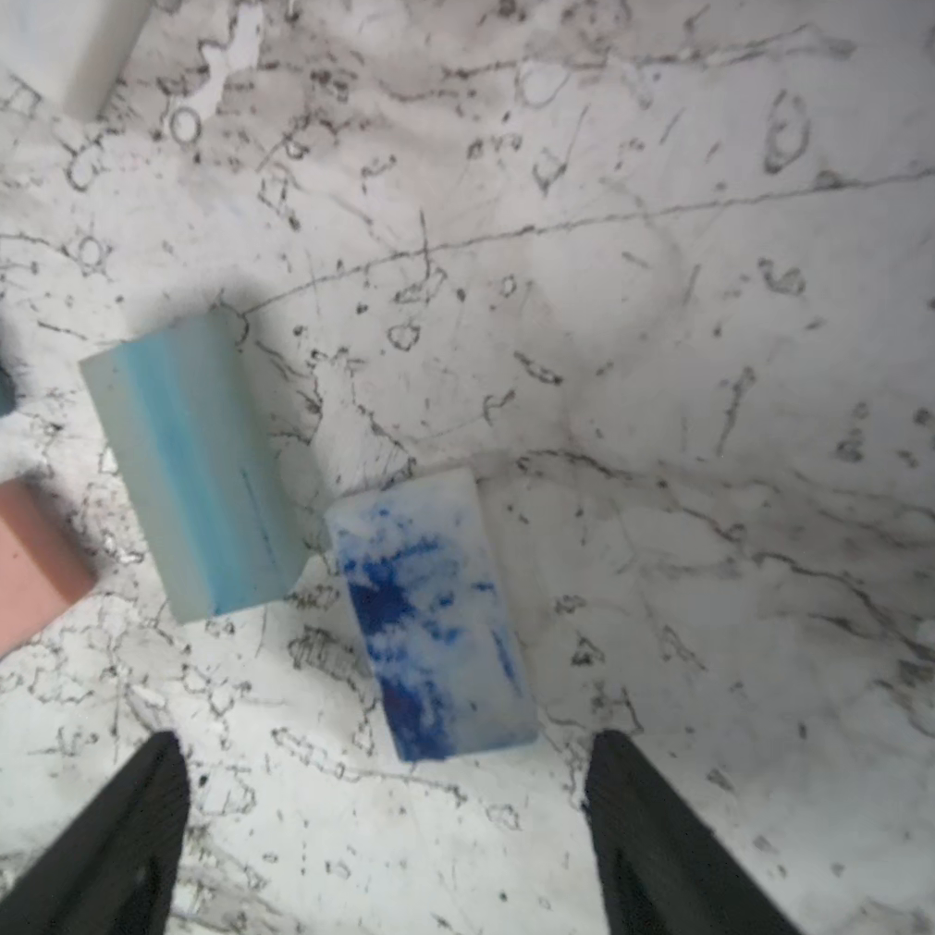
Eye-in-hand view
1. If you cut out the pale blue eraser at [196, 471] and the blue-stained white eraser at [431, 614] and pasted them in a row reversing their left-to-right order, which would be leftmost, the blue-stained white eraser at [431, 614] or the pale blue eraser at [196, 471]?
the blue-stained white eraser
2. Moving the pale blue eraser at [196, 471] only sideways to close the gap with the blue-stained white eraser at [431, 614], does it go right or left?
right
